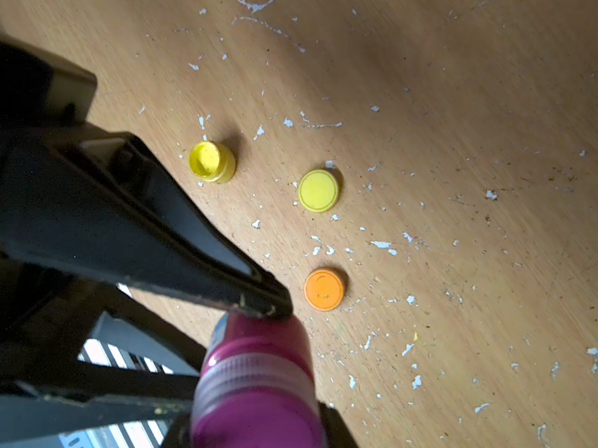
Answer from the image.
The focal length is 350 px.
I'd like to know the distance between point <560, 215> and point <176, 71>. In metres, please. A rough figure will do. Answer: 0.32 metres
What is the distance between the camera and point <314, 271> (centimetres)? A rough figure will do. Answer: 29 centimetres
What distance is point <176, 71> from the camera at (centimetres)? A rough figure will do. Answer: 32 centimetres
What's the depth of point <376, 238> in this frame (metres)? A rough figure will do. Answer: 0.29 metres
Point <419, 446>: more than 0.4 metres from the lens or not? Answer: No
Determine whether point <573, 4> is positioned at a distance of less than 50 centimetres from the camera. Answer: Yes
